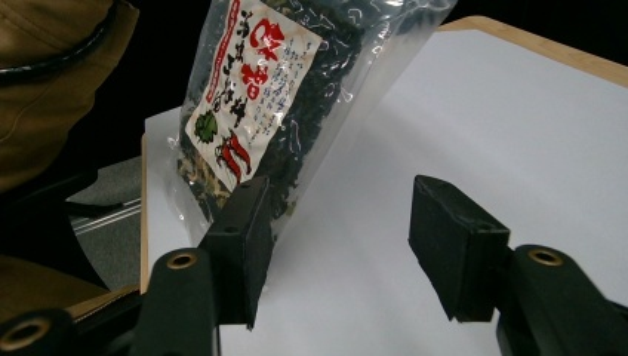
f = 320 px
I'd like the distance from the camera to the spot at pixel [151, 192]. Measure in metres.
0.341 metres.
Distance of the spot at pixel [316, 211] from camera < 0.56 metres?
Yes.
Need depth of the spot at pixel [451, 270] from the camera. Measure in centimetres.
7.7 centimetres.
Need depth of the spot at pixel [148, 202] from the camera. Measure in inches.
13.0 inches.
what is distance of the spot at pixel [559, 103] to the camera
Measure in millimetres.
337 millimetres.
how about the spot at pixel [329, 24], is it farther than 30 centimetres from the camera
No.
